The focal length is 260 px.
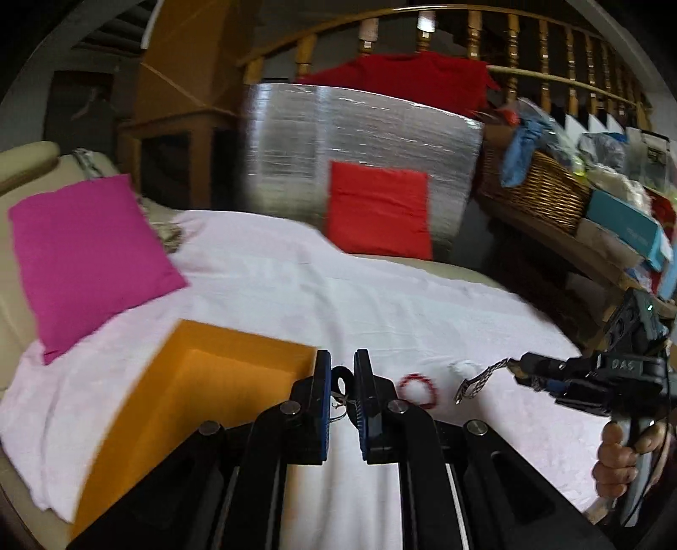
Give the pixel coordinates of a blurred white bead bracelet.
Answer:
(464, 367)

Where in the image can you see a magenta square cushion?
[85, 258]

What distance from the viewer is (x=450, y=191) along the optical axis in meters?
1.003

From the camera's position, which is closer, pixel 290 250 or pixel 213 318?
pixel 213 318

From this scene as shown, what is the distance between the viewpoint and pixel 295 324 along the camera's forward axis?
0.444 meters

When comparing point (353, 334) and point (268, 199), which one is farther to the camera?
point (268, 199)

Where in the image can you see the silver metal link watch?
(482, 379)

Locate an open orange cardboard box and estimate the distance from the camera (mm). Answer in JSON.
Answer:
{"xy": [199, 402], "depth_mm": 271}

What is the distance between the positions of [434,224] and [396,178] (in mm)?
286

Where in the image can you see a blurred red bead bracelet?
(418, 390)

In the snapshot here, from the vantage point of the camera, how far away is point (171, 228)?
1.802 feet

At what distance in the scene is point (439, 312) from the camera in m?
0.528

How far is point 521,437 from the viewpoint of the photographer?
260 millimetres

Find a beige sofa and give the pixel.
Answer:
(26, 157)

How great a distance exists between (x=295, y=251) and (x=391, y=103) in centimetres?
74.3

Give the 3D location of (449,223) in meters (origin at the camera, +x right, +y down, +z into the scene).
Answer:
(0.511, -0.303, 1.079)

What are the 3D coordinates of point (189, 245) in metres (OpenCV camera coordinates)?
(-0.392, -0.118, 0.599)

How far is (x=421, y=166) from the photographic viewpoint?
96.0 cm

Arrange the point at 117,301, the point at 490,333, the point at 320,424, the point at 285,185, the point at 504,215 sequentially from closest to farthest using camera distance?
the point at 320,424 → the point at 117,301 → the point at 490,333 → the point at 504,215 → the point at 285,185

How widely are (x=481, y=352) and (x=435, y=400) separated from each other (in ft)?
0.566

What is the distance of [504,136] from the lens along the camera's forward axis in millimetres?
630

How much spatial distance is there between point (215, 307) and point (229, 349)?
160mm

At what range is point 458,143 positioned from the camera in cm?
88.4
